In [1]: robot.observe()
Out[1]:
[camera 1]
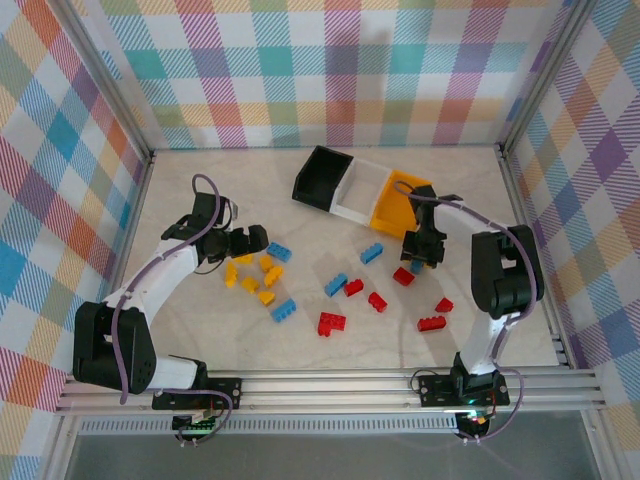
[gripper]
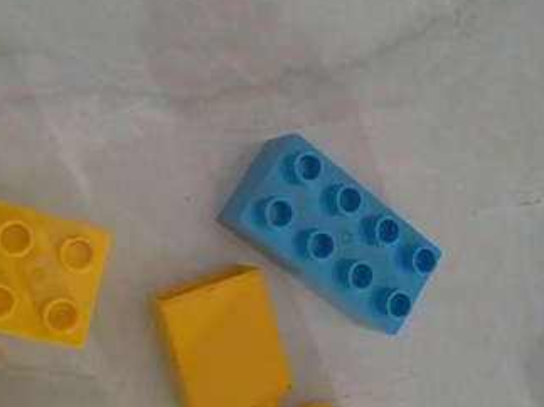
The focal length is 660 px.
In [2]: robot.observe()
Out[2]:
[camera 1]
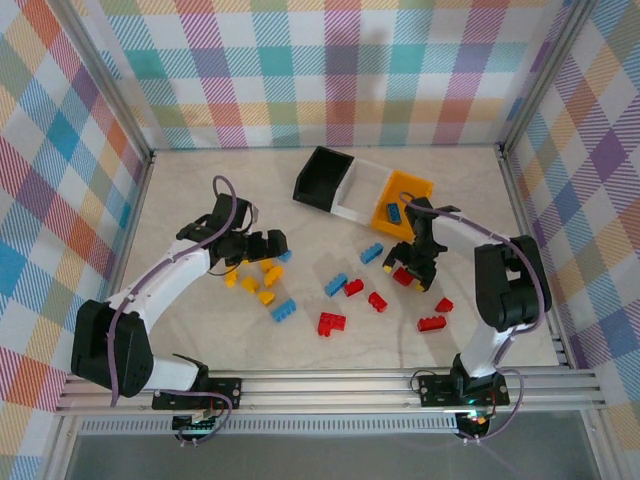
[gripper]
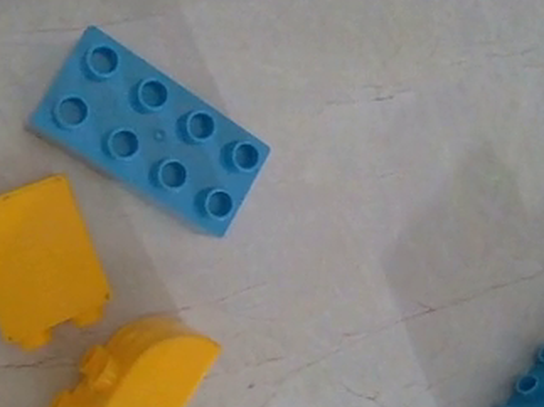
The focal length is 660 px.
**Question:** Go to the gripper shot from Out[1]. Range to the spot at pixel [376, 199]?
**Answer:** about 204 millimetres

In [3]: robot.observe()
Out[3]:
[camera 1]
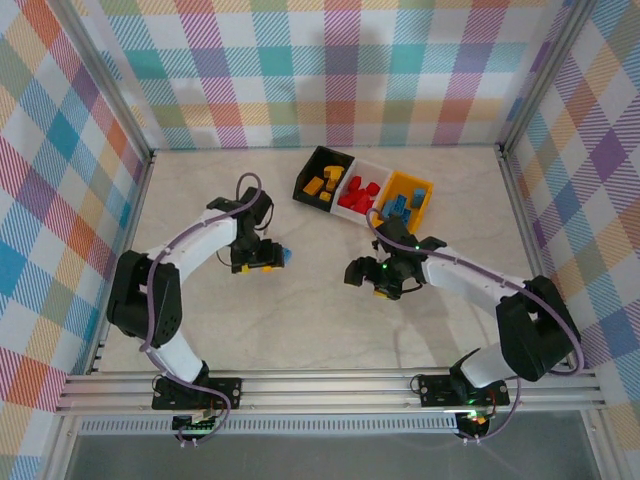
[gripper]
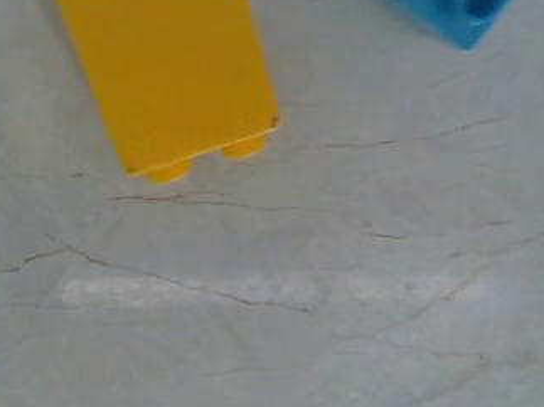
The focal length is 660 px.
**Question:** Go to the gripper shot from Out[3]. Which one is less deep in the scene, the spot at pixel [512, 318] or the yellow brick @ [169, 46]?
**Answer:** the yellow brick @ [169, 46]

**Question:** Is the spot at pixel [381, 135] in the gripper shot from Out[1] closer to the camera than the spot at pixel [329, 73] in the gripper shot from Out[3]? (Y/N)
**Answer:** N

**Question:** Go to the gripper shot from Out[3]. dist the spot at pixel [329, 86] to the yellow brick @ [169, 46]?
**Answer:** about 39 millimetres

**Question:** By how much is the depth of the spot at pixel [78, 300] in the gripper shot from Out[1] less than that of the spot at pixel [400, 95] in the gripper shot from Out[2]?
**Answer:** 76 millimetres

